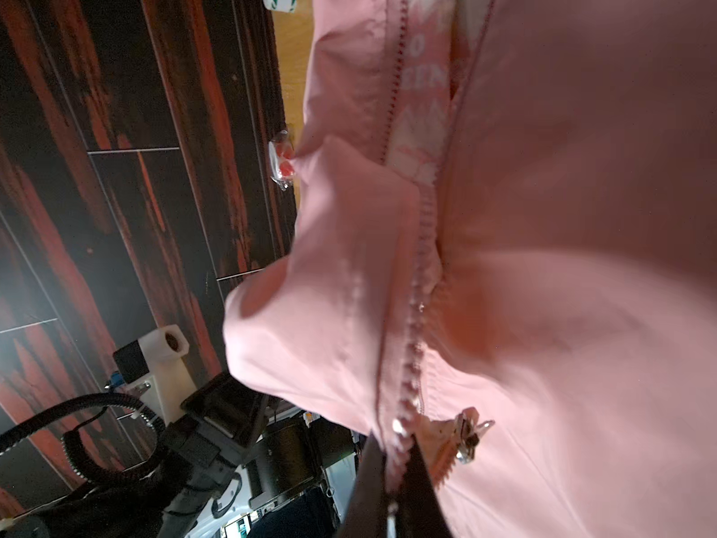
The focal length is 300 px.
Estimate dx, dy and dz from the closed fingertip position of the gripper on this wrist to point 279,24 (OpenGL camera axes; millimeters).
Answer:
(-109, 349, -309)

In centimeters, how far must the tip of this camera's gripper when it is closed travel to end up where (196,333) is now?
64.5

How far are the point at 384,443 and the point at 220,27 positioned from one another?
58.7 centimetres

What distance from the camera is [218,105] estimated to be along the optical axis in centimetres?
50.8

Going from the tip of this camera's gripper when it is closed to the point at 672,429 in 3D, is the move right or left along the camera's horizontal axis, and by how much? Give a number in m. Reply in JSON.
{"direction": "right", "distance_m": 0.071}

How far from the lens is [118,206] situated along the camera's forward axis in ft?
1.669

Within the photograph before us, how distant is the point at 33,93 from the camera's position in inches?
16.74

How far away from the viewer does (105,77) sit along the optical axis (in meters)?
0.445

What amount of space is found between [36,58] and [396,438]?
1.963 ft

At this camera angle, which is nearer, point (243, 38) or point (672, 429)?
point (672, 429)

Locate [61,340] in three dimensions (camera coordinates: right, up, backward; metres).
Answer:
(-0.483, -0.110, -0.550)

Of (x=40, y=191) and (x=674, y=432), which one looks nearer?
(x=674, y=432)

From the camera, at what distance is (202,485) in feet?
0.897

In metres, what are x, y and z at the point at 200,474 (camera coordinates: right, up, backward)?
(-0.131, -0.161, -0.269)

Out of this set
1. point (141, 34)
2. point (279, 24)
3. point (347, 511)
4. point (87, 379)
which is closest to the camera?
point (347, 511)

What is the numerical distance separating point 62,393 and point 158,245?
298 millimetres

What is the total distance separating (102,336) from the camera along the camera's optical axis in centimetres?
57.2

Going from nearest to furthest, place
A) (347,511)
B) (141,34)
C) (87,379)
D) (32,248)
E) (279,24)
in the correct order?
(347,511)
(279,24)
(141,34)
(32,248)
(87,379)

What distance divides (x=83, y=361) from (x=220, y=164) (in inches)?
15.66

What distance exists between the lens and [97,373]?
0.592 m

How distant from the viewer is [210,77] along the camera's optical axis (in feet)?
1.608

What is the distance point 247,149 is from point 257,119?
5.2 centimetres

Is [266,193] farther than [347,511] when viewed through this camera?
Yes

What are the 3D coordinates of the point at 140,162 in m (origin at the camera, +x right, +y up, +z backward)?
(-0.331, 0.152, -0.498)

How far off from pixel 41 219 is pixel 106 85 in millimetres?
200

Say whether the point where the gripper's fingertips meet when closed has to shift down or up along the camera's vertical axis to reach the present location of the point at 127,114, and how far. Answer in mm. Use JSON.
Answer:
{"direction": "up", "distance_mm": 258}

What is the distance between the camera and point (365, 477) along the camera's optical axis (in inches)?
2.75
